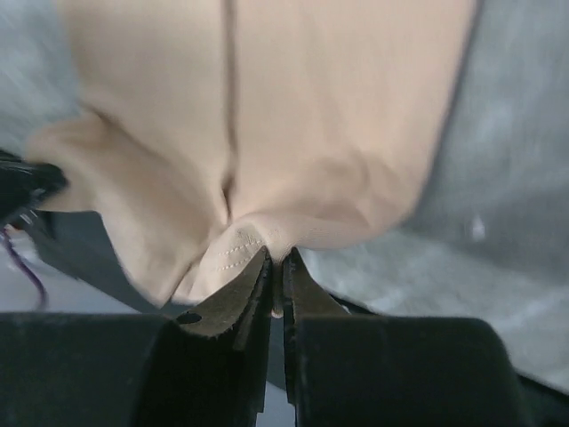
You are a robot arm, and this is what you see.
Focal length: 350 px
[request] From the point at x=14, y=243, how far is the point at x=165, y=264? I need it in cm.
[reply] 30 cm
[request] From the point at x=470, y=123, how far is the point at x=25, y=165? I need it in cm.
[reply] 22 cm
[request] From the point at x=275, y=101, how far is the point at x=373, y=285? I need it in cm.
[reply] 12 cm
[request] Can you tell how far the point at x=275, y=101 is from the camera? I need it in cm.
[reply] 18 cm
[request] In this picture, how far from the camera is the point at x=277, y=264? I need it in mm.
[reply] 122 mm
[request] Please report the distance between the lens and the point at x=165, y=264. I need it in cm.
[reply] 22 cm
